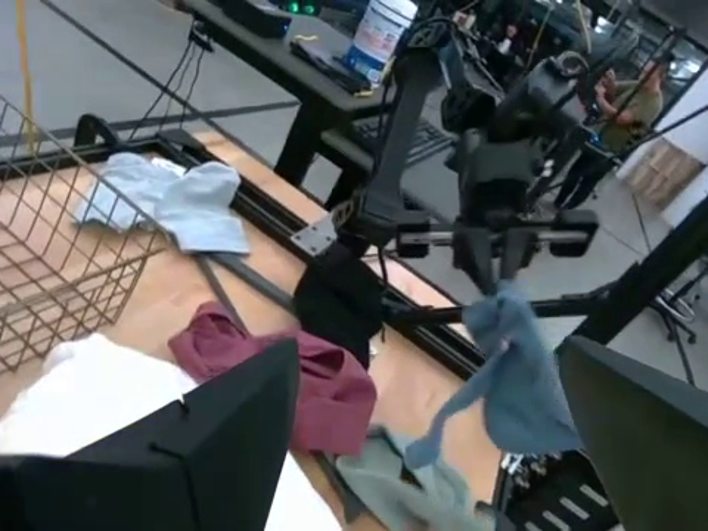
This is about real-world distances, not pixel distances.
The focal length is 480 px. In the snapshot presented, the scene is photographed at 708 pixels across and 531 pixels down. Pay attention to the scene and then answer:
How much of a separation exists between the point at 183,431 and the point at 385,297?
729 mm

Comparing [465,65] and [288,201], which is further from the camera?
[288,201]

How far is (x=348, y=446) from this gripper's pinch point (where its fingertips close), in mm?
424

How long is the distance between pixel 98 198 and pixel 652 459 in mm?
709

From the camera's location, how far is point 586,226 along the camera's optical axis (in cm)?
43.6

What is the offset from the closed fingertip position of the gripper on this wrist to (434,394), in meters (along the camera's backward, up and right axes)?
(-0.578, -0.167, 0.100)

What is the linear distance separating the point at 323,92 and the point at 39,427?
0.91 metres

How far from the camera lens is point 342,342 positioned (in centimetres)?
64.0

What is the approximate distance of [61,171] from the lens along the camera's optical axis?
0.68 meters

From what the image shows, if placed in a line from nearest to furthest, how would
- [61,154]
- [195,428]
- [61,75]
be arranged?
[195,428] < [61,154] < [61,75]

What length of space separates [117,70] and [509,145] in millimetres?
3139

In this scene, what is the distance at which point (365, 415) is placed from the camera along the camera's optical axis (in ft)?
1.66

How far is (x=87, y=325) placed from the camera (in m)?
0.52

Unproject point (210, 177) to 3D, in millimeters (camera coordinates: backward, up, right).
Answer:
(-777, 140, -228)

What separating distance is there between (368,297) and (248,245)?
202 millimetres

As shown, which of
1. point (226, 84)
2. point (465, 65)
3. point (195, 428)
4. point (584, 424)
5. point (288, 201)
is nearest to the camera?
point (195, 428)

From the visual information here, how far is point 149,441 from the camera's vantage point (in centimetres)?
6.3

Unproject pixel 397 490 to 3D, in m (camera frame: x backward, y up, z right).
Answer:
(-0.500, -0.238, 0.046)

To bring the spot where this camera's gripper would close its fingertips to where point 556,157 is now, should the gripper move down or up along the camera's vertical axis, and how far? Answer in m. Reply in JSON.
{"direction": "up", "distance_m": 0.122}

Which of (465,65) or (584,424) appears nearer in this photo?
(584,424)

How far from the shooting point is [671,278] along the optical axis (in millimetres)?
568

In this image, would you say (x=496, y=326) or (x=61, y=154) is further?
(x=61, y=154)

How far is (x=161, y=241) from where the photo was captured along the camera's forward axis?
2.206ft

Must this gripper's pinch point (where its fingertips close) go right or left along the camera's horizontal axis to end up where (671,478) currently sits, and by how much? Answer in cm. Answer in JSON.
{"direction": "right", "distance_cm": 3.1}

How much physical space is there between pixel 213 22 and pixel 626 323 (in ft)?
3.52

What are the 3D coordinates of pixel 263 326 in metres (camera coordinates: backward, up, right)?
(-0.638, -0.081, -0.119)

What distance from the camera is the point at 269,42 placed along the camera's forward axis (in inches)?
45.49
